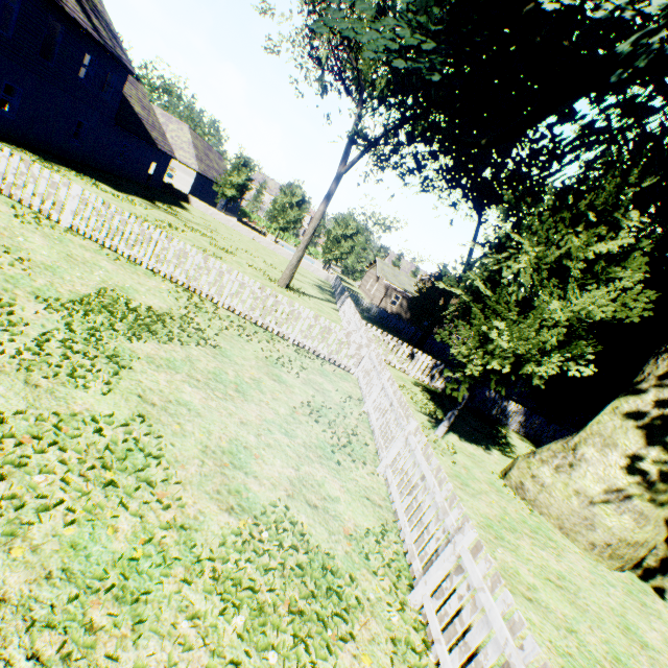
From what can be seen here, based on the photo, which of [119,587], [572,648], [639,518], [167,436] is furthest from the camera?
[639,518]

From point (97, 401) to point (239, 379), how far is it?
2834 mm

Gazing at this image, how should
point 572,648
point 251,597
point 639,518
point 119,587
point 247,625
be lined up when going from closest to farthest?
point 119,587
point 247,625
point 251,597
point 572,648
point 639,518

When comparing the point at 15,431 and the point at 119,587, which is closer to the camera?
the point at 119,587

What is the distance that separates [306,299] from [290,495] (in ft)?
53.2

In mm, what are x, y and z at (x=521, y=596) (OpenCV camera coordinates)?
(3050, 4274, 5438)

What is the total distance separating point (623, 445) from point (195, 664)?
400 inches

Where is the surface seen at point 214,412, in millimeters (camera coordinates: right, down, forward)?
(-2007, 1323, 5609)

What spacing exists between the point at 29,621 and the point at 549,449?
10958 millimetres

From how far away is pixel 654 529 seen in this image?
26.1 feet

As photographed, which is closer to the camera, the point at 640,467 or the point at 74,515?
the point at 74,515

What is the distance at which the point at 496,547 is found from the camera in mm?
6371

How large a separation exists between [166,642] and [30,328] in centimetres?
488

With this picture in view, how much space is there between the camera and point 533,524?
816 centimetres

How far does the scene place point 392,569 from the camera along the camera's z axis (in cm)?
454

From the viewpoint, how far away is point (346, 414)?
8250mm

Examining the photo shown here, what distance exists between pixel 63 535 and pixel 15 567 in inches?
14.1

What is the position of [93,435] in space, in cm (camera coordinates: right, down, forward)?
(-288, 122, 400)

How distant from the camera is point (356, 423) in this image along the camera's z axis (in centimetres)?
812

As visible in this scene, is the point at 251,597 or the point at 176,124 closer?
the point at 251,597

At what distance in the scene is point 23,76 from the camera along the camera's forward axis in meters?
16.7

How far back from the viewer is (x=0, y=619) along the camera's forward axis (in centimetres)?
230

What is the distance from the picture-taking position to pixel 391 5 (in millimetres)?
13008
